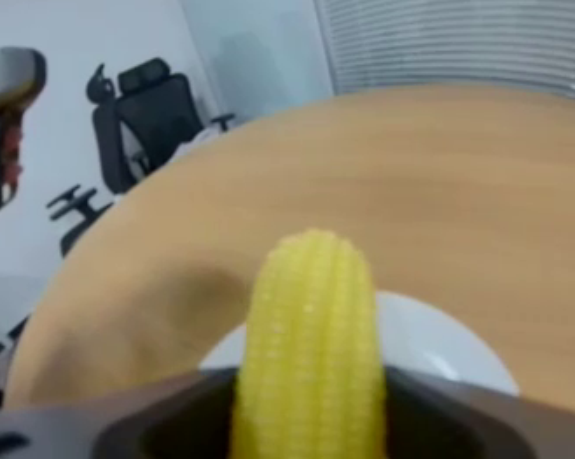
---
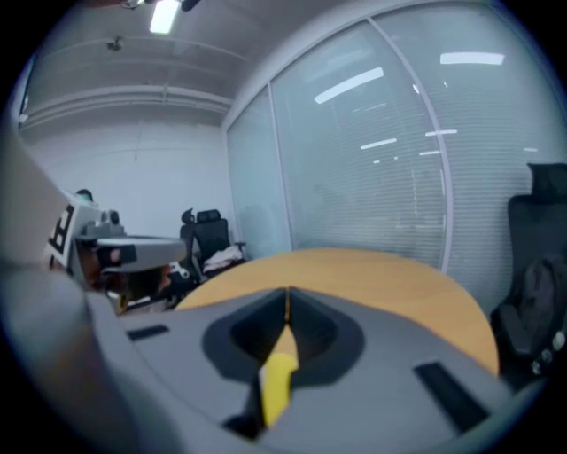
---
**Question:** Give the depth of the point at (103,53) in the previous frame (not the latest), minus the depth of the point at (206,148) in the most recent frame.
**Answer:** -42.1 cm

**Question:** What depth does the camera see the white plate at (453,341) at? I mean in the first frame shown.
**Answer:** around 10.3 cm

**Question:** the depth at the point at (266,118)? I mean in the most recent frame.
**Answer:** around 111.1 cm

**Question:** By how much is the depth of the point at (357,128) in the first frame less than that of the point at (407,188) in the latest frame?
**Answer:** 9.8 cm

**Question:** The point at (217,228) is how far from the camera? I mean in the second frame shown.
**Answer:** around 173.6 cm

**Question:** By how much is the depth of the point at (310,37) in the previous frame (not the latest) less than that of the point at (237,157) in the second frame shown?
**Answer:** 72.1 cm

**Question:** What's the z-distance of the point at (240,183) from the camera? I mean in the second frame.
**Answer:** around 164.1 cm

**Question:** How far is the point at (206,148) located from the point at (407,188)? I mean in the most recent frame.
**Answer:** around 239.2 cm

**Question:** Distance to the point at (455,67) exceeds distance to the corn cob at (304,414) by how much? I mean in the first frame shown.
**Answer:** around 49.3 cm

